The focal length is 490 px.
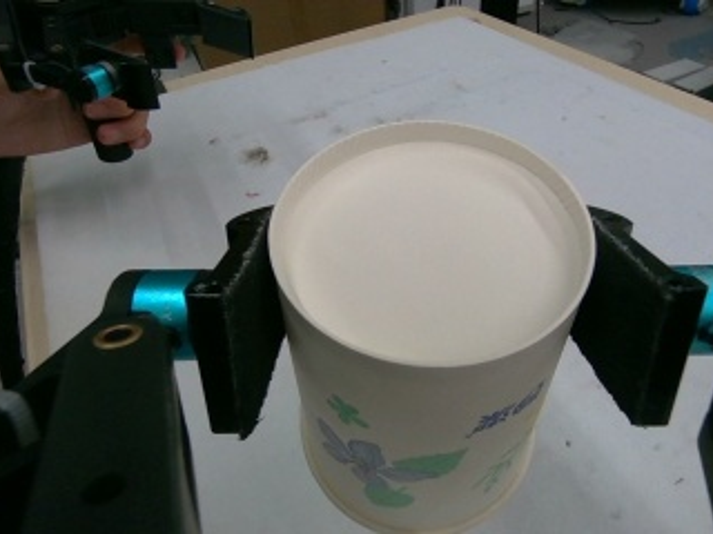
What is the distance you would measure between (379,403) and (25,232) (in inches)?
14.75

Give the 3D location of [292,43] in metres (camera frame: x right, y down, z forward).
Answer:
(-0.240, -0.861, 1.872)

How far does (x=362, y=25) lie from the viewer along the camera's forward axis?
6.345 ft

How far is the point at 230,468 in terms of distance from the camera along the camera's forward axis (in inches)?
8.58

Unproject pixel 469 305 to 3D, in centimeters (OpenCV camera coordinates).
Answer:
(1.9, 0.6, 8.0)

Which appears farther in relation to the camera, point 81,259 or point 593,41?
point 593,41

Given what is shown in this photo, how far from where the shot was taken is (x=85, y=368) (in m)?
0.061

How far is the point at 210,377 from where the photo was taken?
0.254ft

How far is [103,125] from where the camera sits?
12.71 inches

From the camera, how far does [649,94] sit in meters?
0.427

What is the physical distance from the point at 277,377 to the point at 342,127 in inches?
10.00

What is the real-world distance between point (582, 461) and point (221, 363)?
18.6 cm

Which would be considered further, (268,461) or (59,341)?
(59,341)

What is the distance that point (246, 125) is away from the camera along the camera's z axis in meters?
0.446

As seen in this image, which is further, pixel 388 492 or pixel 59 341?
pixel 59 341

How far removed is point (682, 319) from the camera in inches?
2.71

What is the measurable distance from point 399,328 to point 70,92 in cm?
23.2

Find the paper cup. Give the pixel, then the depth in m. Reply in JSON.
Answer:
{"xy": [431, 334], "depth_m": 0.078}
